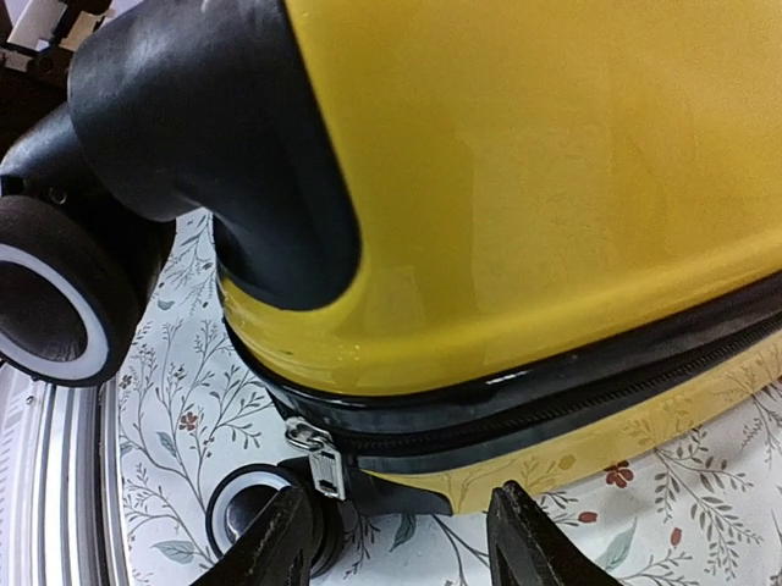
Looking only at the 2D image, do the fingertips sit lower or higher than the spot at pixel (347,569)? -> higher
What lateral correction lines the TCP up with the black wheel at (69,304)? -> left 7.4 cm
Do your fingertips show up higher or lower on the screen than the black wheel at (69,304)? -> lower
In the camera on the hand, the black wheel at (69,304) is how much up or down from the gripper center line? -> up 5.3 cm
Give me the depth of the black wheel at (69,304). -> 7.4 cm
